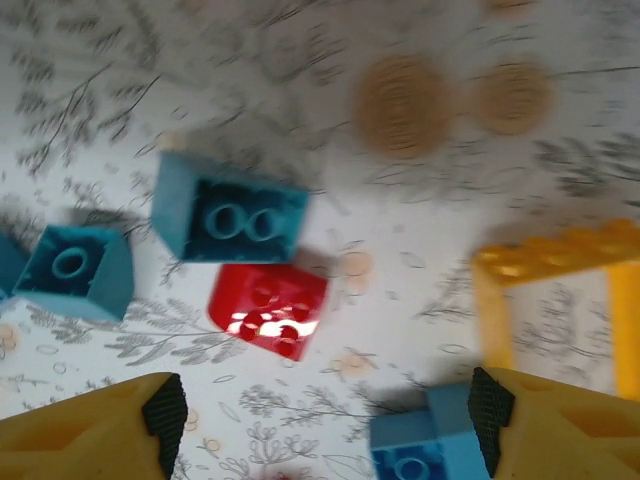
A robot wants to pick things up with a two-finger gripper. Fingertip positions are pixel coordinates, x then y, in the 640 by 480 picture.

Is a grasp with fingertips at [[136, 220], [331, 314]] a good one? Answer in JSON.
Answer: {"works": true}

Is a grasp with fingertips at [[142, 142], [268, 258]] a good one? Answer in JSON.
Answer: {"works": false, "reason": "slips"}

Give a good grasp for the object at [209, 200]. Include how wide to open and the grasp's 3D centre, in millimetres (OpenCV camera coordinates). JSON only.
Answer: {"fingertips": [[206, 338], [265, 147]], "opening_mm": 87, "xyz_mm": [-36, 4, 160]}

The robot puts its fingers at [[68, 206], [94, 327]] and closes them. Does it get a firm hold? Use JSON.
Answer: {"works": true}

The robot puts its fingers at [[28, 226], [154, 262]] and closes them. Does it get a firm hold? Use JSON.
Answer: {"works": true}

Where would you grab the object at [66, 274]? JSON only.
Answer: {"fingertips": [[27, 187], [155, 345]]}

